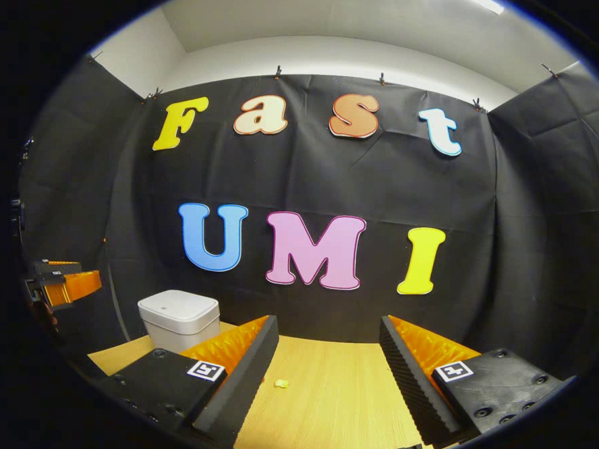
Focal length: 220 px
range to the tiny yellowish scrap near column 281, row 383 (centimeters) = 49
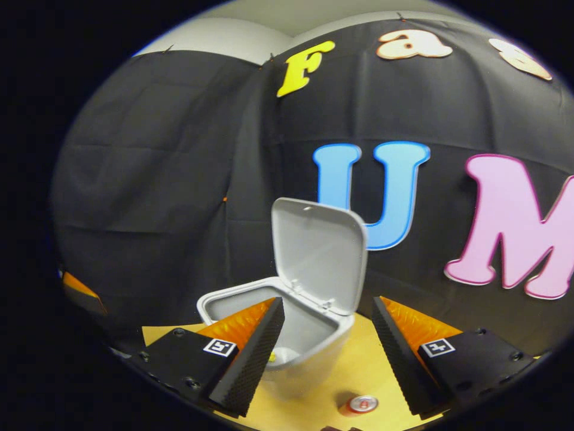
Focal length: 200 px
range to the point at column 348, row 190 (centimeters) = 51
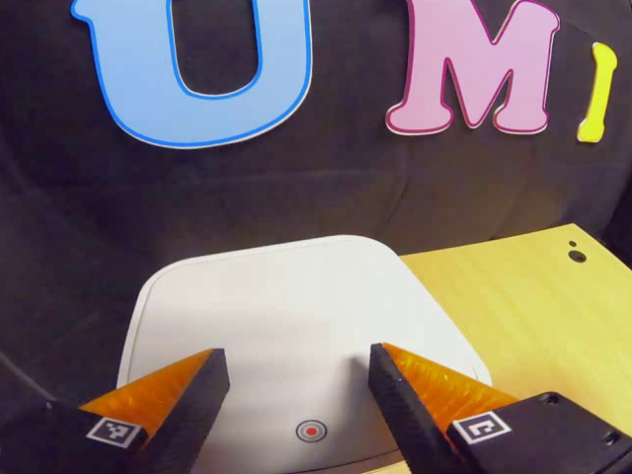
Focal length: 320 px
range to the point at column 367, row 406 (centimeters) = 15
